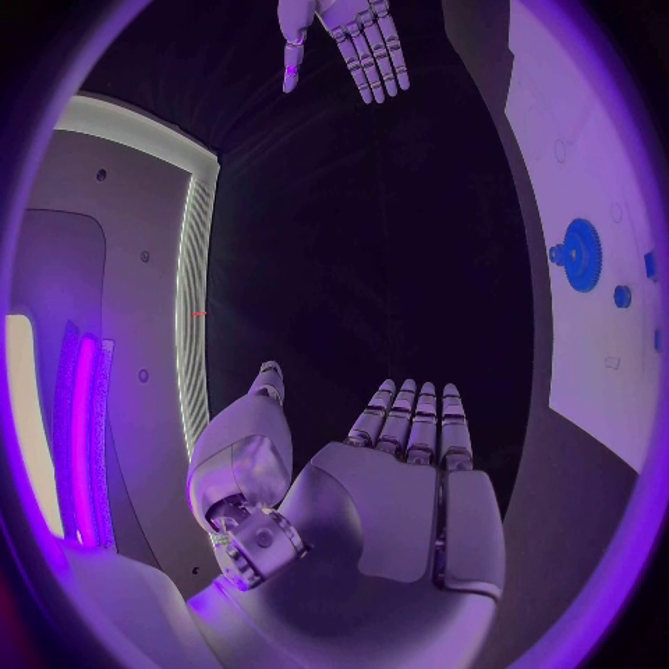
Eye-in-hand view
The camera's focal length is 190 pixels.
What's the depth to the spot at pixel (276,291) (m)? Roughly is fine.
0.84 m
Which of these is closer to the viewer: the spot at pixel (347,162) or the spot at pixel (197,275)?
the spot at pixel (347,162)
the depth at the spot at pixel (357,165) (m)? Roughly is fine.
0.64 m
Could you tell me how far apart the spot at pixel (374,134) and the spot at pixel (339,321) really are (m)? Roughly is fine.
0.63 m
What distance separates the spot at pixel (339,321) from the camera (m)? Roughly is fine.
0.70 m
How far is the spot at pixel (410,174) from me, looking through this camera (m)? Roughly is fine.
0.55 m
